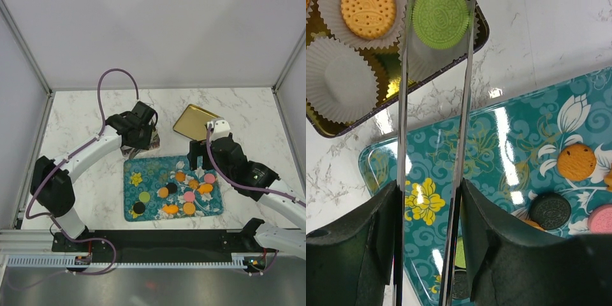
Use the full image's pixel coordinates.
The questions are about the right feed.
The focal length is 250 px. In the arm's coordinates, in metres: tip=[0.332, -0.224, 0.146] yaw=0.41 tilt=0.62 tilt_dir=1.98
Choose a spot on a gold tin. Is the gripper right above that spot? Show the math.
Gold tin: at (326, 130)
Going straight down, the gripper lands at: (430, 140)
Offset right in the image ≈ -0.094 m
Offset up in the image ≈ 0.020 m
Image right, in the arm's axes = (cos(yaw), sin(yaw)) = (cos(0.41), sin(0.41)) = (0.917, 0.399)
Image up, in the arm's axes = (-sin(yaw), cos(yaw)) = (-0.399, 0.917)
Move = offset right · image right + offset up · image up = -0.094 · (0.917, 0.399) + 0.020 · (-0.399, 0.917) = (-0.094, -0.019) m
Goal = tip + move = (0.332, -0.224) + (-0.094, -0.019) = (0.238, -0.243) m
Distance to move = √((-0.094)² + (-0.019)²) = 0.096 m
Lined up (within 0.02 m)? 0.096 ≥ 0.02, so no
